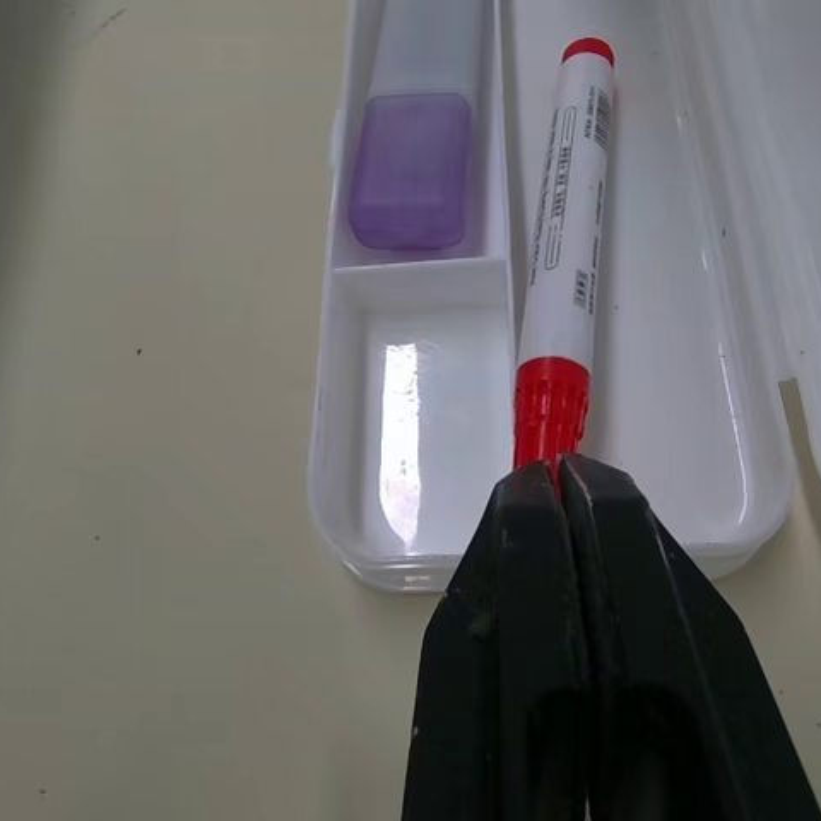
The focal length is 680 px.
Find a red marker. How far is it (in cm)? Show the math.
Pixel: (558, 320)
Opposite edges: (533, 250), (600, 255)
Span in the image = √((600 - 533)² + (255 - 250)²) = 67 px
Physical span ≈ 1.3 cm
Distance = focal length · physical span / span in the image = 680 · 1.3 / 67 = 13.2 cm
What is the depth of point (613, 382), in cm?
14.2
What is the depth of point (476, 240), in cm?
15.2
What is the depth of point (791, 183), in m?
0.148
